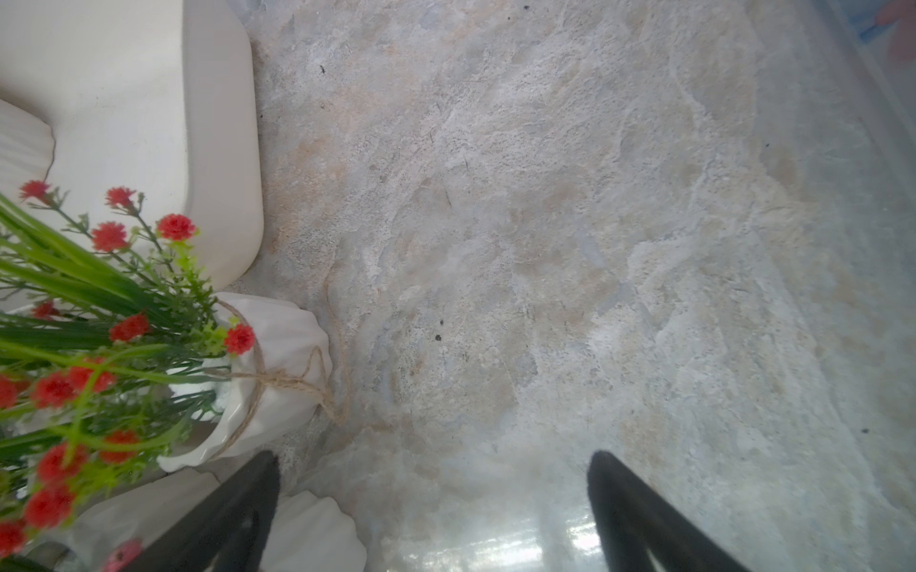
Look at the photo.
Question: What's the z-distance of the red-blossomed pot located at (x=291, y=334) from the camera, in centimeters? Answer in JSON.
Answer: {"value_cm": 21.3}

Question: Could you work out how far sideways the hand must move to line up with the red-blossomed pot located at (x=291, y=334), in centimeters? Answer in JSON. Positive means left.
Answer: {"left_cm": 9.9}

